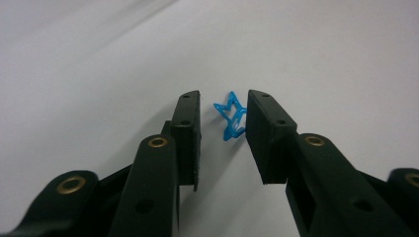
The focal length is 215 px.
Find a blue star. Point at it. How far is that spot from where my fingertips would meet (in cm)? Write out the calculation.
Where the fingertips would meet: pixel (228, 122), depth ≈ 11.2 cm
Blue star: pixel (230, 116), depth ≈ 11.9 cm
Forward = object depth - fingertip depth = 11.9 - 11.2 = 0.7 cm
Right of the fingertips ≈ 0.1 cm
Down from the fingertips ≈ -0.3 cm
Total distance = √(forward² + right² + down²) = √(0.7² + 0.1² + (-0.3)²) = 0.8 cm
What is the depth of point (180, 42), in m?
0.131
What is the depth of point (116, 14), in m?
0.129
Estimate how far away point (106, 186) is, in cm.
6.4
